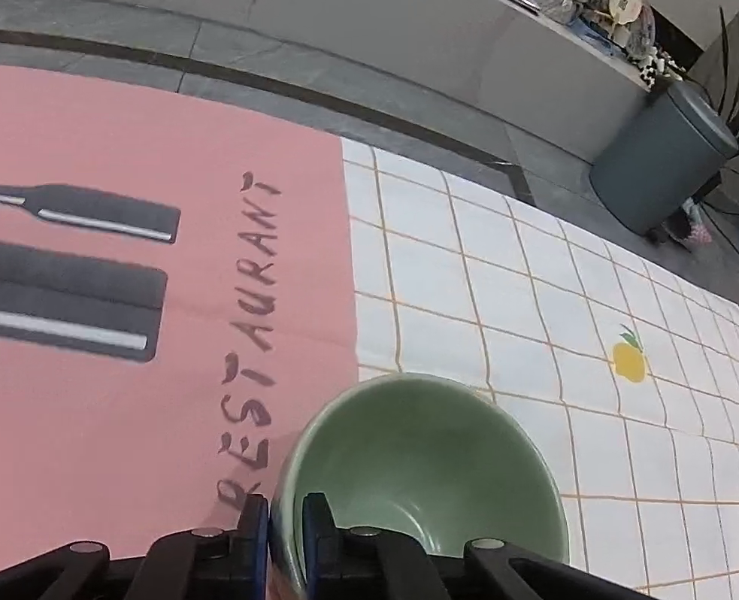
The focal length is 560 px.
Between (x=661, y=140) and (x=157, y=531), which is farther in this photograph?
(x=661, y=140)

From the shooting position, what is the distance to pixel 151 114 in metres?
0.273

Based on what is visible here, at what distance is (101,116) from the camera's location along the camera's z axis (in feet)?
0.844

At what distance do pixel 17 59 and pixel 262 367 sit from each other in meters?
0.987

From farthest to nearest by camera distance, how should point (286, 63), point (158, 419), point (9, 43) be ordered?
point (286, 63)
point (9, 43)
point (158, 419)

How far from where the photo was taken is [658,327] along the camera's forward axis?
1.254 ft

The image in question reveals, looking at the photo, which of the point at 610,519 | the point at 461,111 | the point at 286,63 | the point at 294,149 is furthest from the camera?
the point at 461,111

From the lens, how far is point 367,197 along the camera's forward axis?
12.03 inches

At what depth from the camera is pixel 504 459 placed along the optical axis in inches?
7.20

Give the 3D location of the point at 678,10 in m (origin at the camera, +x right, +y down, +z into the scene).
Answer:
(0.961, -0.901, 1.351)

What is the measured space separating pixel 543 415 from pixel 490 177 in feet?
3.287

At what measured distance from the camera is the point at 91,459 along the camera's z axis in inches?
6.47

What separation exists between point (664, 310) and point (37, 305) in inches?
16.55

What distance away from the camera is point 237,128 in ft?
0.967

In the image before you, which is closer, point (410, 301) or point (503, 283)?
point (410, 301)

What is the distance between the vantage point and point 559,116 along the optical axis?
1.395m

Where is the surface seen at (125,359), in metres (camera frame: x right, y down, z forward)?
(-0.089, 0.021, 0.191)

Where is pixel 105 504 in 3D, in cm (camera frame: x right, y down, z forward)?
(-8.5, 6.5, 15.8)

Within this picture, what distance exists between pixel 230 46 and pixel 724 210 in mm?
2003

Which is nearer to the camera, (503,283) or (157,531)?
(157,531)

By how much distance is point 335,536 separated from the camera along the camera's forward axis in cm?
10.3

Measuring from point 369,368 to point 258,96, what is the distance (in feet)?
2.985

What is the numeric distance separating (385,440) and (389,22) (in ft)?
3.972
